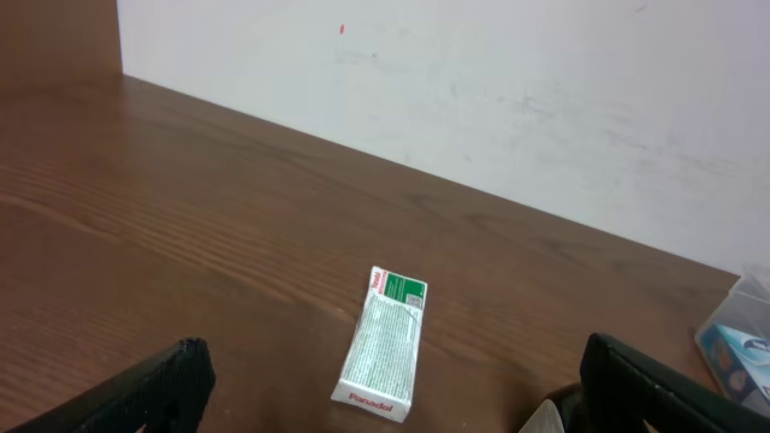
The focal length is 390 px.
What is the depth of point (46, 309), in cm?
26.4
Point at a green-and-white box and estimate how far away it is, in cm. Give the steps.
Position in the image: (375, 385)
Edge pixels: (355, 333), (416, 353)
Size in the image = √((416 - 355)² + (353 - 333)²) = 64 px
Real size ≈ 4.5 cm
Depth = focal length · real size / size in the image = 390 · 4.5 / 64 = 27.4 cm
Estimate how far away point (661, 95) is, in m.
0.50
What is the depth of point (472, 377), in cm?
31.0
